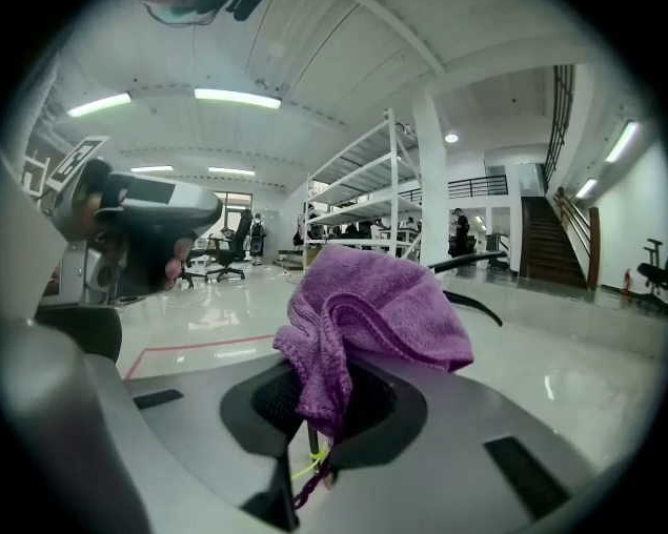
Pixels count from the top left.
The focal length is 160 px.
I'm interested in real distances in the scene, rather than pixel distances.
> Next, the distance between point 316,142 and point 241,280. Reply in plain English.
In the real scene, point 316,142 and point 241,280 are separated by 10.4ft, point to point.
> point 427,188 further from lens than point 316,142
Nope
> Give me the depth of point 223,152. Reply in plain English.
The picture puts point 223,152 at a depth of 9.6ft.
